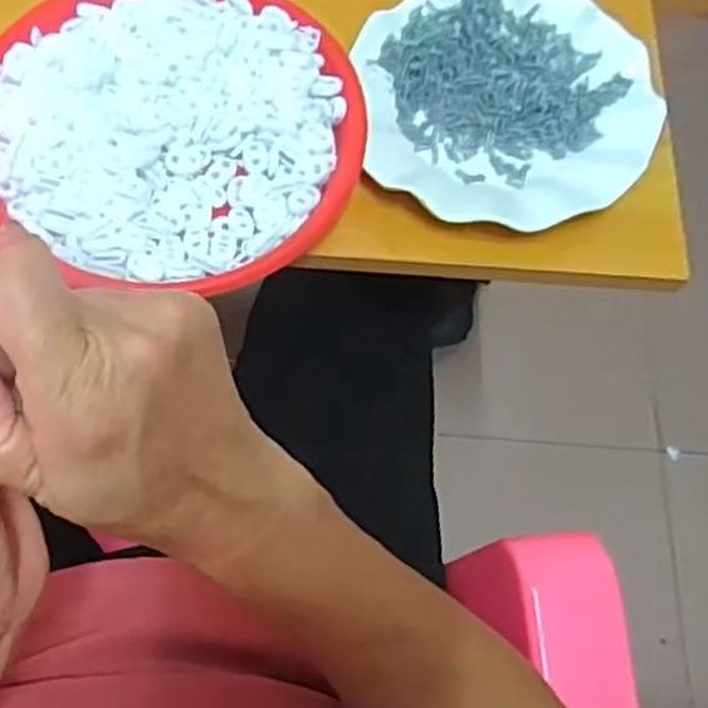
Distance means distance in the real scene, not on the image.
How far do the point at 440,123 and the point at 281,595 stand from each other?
355 mm

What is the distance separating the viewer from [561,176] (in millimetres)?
525

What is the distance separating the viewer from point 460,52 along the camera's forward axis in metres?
0.55

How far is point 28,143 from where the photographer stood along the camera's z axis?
1.486 ft

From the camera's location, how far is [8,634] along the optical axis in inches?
9.55

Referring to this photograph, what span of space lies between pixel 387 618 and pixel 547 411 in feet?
2.66

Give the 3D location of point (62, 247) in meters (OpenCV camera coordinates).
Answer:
(-0.169, -0.061, 0.444)

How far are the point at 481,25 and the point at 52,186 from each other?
0.937ft

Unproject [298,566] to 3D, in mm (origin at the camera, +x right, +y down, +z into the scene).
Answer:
(-20, 71, 262)

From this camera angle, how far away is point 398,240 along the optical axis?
1.680 ft

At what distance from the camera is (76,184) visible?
0.45 metres

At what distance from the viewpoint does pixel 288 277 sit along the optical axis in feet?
2.19

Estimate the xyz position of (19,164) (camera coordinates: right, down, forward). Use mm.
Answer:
(-198, -111, 452)

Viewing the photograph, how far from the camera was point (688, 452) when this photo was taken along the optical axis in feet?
3.31

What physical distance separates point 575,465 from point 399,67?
2.140 ft

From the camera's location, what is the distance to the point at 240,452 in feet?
0.84
